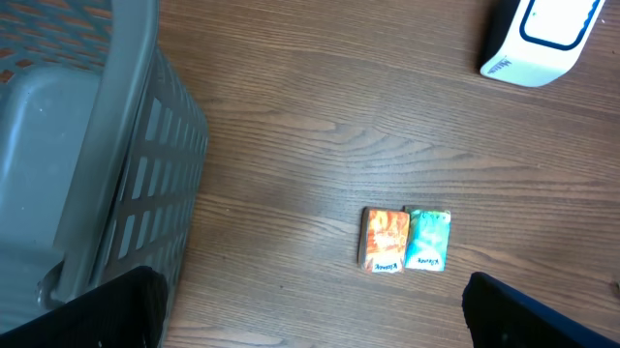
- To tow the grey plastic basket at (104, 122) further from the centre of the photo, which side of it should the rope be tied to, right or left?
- Left
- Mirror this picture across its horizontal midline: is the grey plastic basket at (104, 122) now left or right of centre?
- Left
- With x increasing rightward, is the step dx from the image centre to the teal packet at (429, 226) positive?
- Yes
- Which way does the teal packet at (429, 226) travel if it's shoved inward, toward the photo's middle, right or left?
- Left
